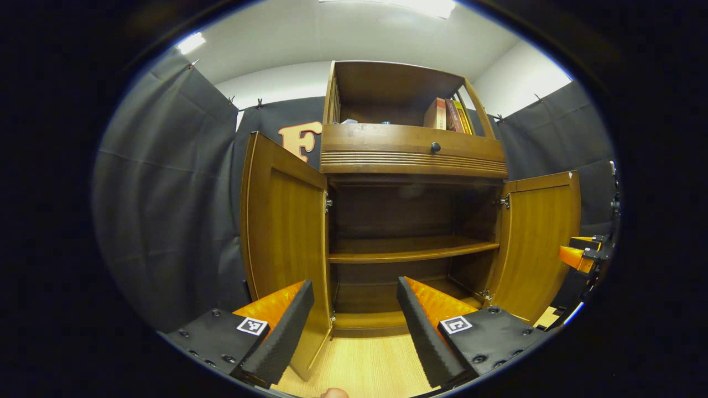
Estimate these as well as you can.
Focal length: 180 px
Find the shoe cabinet and give the pixel. (412, 160)
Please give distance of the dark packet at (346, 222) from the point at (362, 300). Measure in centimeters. not in this picture
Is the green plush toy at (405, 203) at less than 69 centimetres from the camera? not in view
Locate a dark knob with one point. (435, 147)
